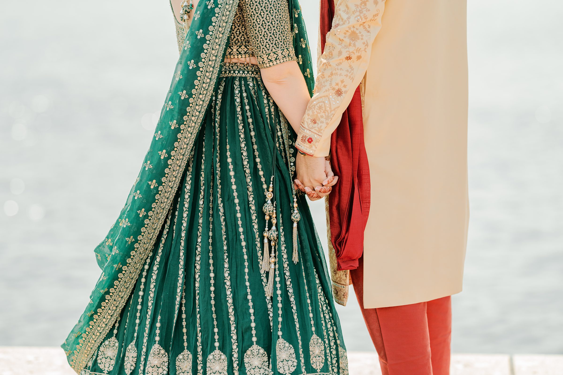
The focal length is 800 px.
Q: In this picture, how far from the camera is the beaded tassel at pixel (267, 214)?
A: around 227.9cm
